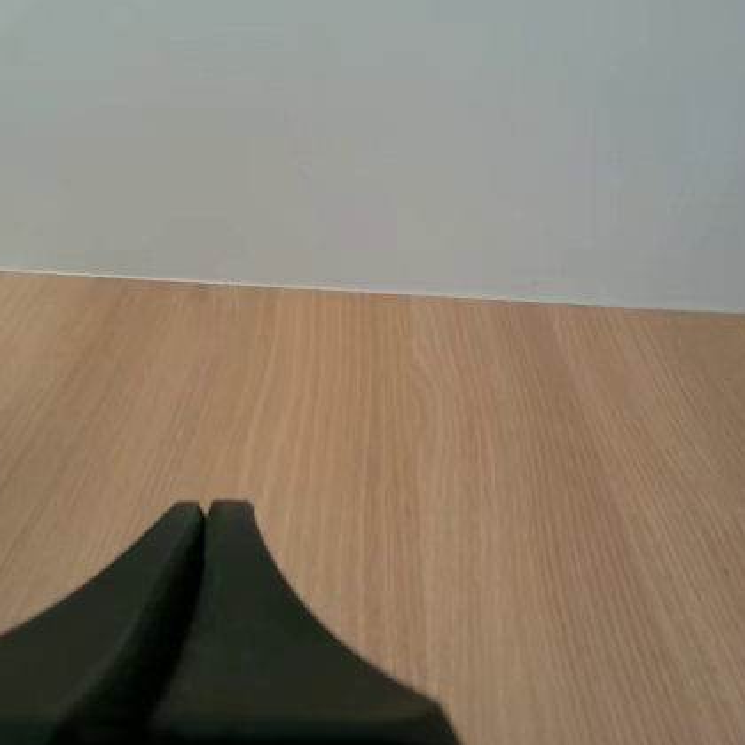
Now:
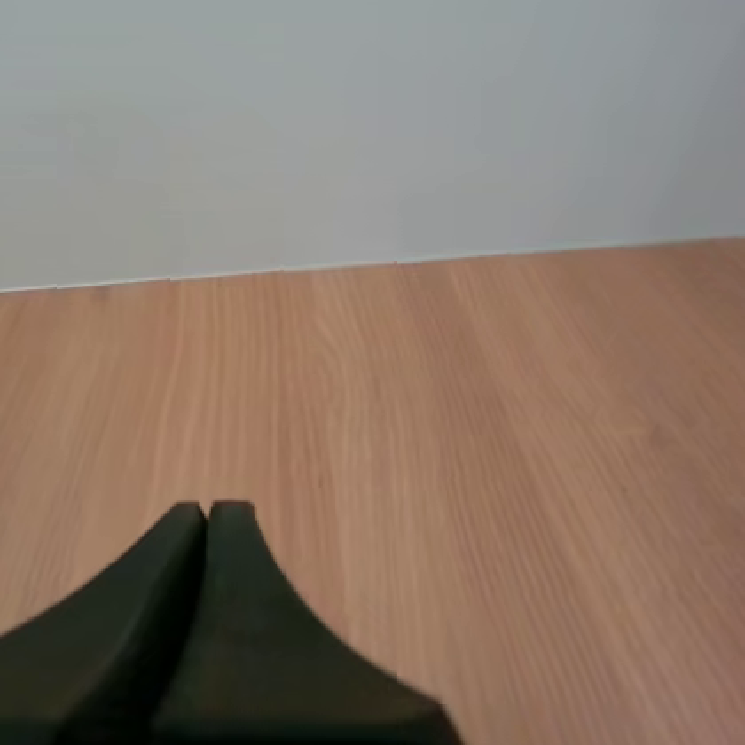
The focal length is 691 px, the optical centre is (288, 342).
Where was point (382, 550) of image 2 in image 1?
[466, 592]
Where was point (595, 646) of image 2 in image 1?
[686, 731]
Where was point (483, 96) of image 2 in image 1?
[615, 144]
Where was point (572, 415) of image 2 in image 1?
[673, 483]
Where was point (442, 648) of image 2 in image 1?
[523, 704]
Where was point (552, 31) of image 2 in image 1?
[699, 86]
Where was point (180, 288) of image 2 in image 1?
[278, 296]
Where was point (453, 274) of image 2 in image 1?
[555, 319]
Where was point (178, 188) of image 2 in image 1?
[292, 199]
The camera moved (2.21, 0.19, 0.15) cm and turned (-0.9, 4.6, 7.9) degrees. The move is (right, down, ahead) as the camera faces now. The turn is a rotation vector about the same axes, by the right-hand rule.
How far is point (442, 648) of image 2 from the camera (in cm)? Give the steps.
Same point in image 1: (523, 704)
Lens distortion: small
Without the rotation = (523, 704) rotated by (0.9, -4.6, -7.9) degrees = (506, 650)
Disparity in x = 506 − 442 = 64 px
Pixels from centre = 506 − 288 = 218 px
Depth = (focal length × move right − pixels from centre × move ahead) ÷ disparity = (691 × 2.21 − 218 × 0.15) ÷ 64 = (1527.11 − 32.7) ÷ 64 = 1494.41 ÷ 64 = 23.4 cm
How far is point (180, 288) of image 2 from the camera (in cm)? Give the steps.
Same point in image 1: (278, 296)
Lens distortion: small
Without the rotation = (278, 296) rotated by (0.9, -4.6, -7.9) degrees = (215, 291)
Disparity in x = 215 − 180 = 35 px
Pixels from centre = 215 − 288 = -73 px
Depth = (focal length × move right − pixels from centre × move ahead) ÷ disparity = (691 × 2.21 − (-73) × 0.15) ÷ 35 = (1527.11 − (-10.95)) ÷ 35 = 1538.06 ÷ 35 = 43.9 cm
